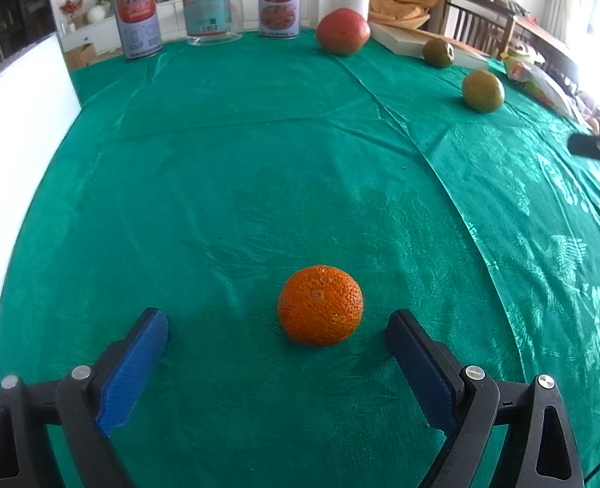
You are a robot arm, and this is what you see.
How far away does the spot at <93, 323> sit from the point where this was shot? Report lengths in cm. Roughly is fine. 11 cm
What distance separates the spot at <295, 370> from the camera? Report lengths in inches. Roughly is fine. 4 in
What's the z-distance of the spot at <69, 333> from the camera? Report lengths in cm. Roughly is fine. 10 cm
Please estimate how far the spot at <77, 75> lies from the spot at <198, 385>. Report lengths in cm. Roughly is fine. 49 cm
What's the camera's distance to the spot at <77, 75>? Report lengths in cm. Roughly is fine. 30 cm
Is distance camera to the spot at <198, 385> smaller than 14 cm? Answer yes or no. yes
